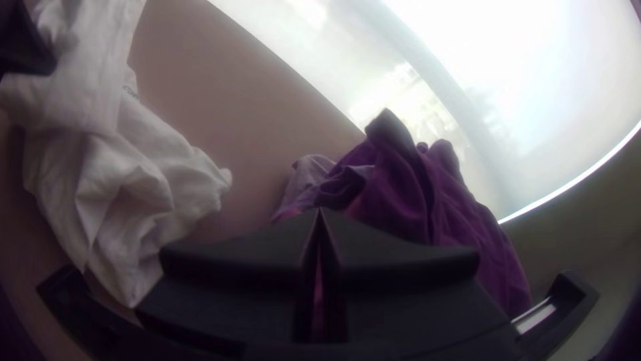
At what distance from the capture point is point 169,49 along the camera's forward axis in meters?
0.273

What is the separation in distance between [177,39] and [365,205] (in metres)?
0.373

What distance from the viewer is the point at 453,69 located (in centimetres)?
46.2

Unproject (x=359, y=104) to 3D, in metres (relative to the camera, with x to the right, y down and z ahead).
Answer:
(0.096, -0.123, 0.565)

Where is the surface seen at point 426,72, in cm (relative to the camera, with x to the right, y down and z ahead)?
(25.8, -19.7, 49.3)

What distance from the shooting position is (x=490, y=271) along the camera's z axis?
14.8 centimetres

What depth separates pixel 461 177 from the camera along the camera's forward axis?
0.731ft

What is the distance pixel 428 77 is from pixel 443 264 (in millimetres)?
559

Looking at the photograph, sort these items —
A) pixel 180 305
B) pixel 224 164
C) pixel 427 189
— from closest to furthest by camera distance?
pixel 180 305 → pixel 427 189 → pixel 224 164

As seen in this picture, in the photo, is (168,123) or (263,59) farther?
(263,59)

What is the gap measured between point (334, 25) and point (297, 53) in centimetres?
11.5

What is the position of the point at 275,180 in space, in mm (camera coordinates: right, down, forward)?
(-59, 34, 291)

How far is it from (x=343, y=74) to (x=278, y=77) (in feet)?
0.740

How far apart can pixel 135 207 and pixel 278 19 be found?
55.3 cm

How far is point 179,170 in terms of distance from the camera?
0.535ft

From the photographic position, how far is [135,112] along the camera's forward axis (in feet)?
0.507

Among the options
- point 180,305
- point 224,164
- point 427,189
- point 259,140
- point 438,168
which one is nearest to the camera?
point 180,305

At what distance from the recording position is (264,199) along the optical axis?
0.268 metres

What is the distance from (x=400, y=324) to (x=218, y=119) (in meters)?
0.300

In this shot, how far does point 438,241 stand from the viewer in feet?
0.445

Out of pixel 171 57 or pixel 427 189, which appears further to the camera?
pixel 171 57

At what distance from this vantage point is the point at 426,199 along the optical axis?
0.148m

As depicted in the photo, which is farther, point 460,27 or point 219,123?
point 460,27
